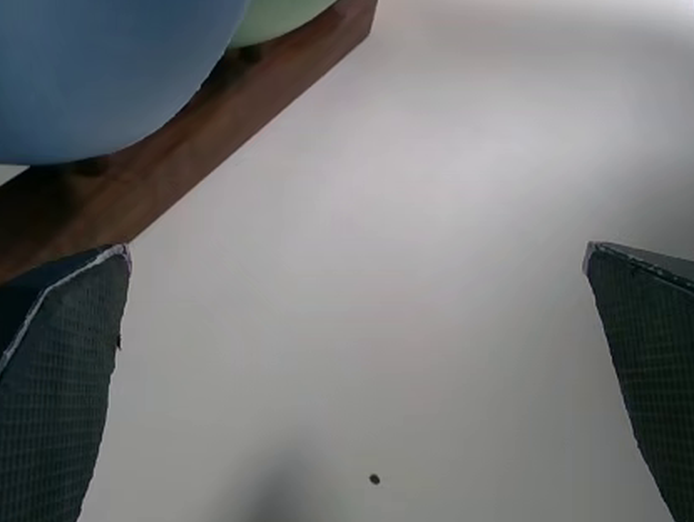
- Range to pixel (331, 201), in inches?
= 7.9
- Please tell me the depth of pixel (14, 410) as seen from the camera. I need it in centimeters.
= 6.4
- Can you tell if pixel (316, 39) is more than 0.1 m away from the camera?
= yep
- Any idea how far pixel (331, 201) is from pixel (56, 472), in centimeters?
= 13.9
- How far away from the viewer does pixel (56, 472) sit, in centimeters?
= 7.2
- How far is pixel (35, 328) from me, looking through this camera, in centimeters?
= 6.9
